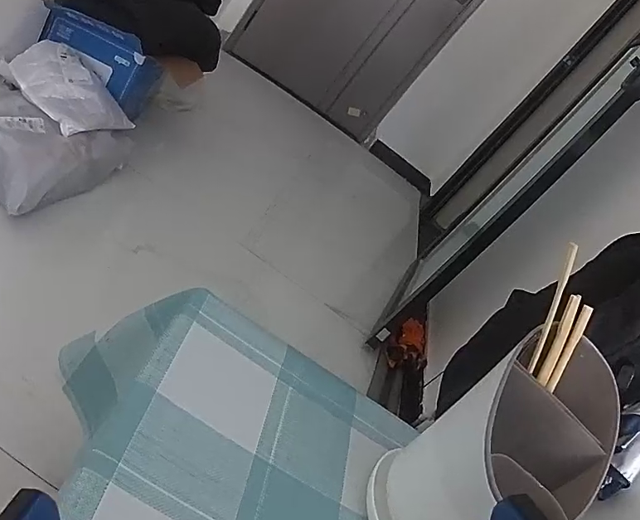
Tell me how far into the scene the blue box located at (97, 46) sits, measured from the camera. Its depth is about 104.8 centimetres.
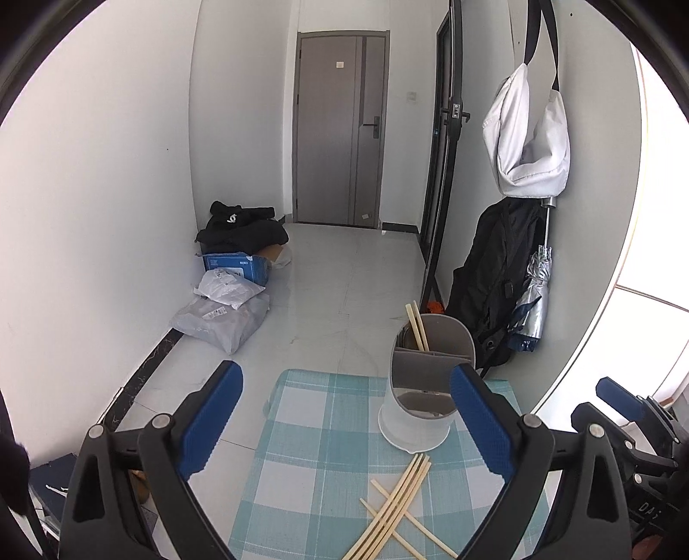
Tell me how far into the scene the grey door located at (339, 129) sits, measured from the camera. Its depth is about 205.3 centimetres.
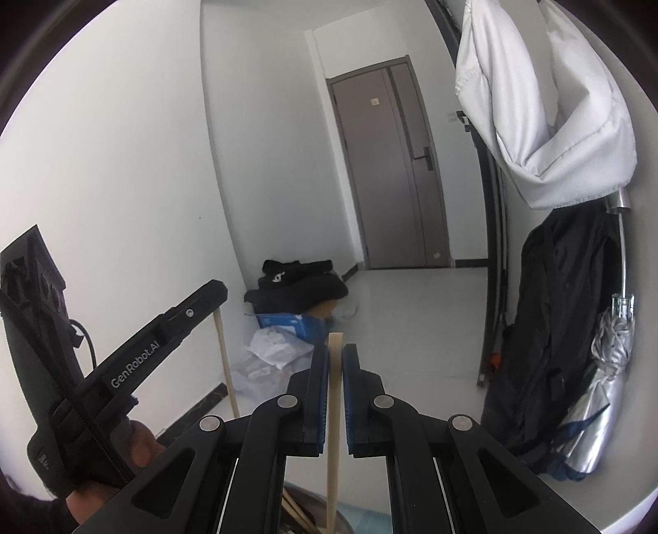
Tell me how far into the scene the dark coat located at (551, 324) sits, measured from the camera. Its depth is about 18.0 centimetres.
